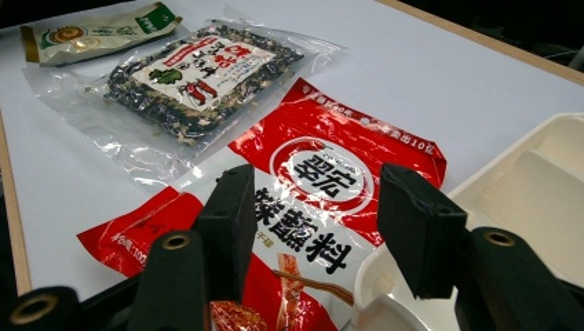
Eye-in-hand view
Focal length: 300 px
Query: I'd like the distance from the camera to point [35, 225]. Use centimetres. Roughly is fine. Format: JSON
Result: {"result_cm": 21}
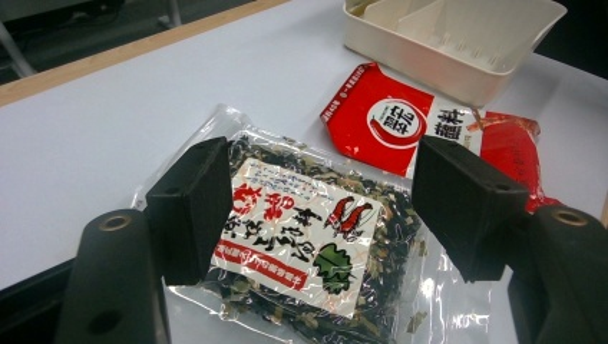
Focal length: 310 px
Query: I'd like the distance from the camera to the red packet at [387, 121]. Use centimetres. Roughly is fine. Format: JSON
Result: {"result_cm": 34}
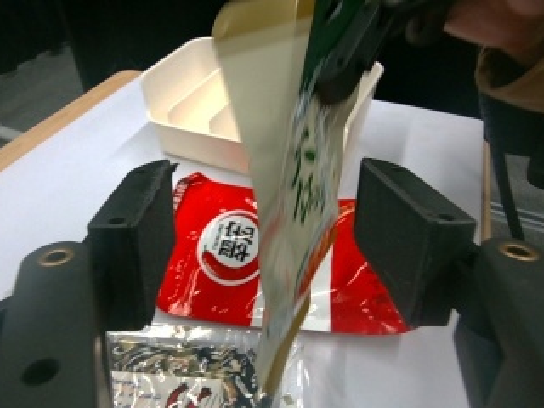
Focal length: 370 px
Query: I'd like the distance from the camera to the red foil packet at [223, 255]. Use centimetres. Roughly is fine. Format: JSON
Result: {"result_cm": 32}
